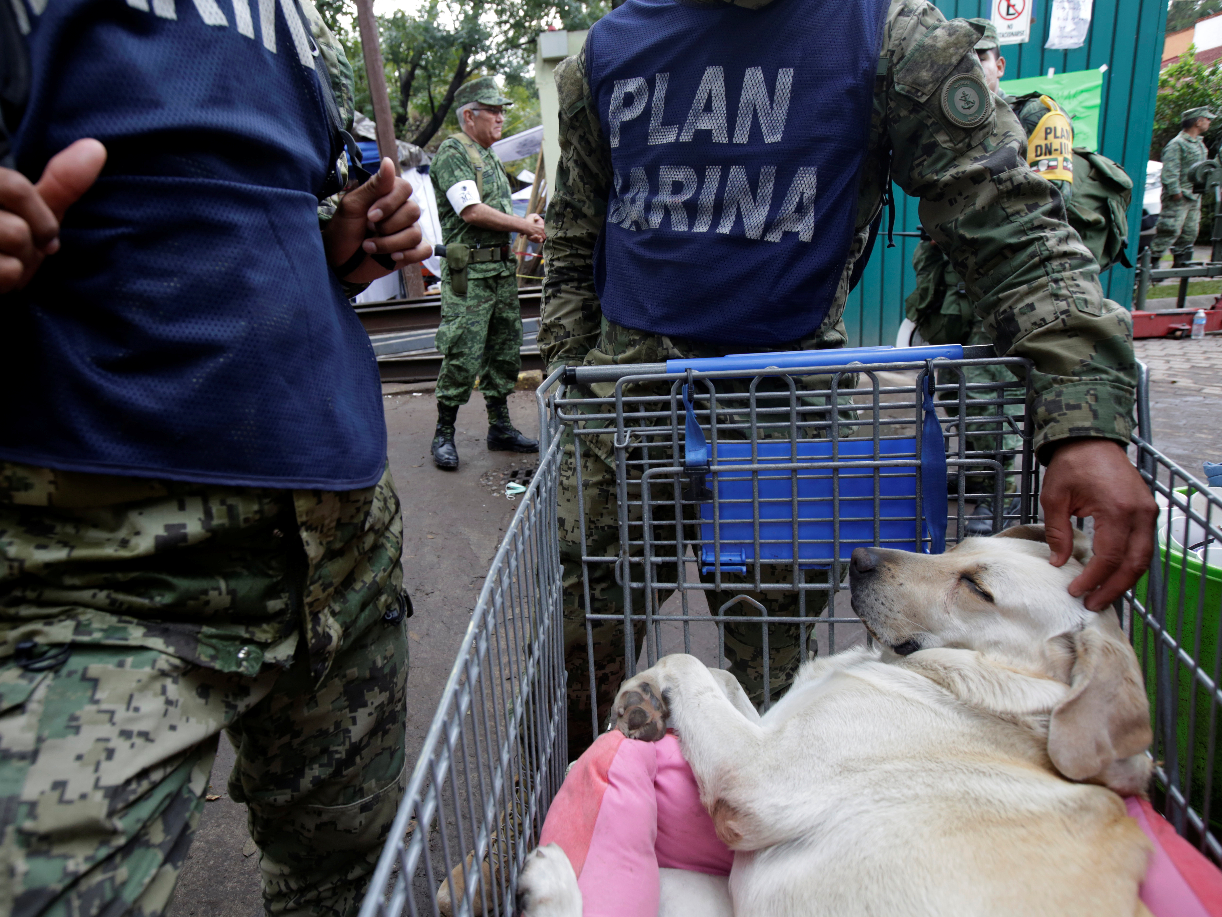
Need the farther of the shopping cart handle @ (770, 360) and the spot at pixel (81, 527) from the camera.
Farther: the shopping cart handle @ (770, 360)

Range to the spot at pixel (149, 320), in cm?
The camera is 69.8 cm from the spot at pixel (149, 320).

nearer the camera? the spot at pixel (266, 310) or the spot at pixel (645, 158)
I'd say the spot at pixel (266, 310).

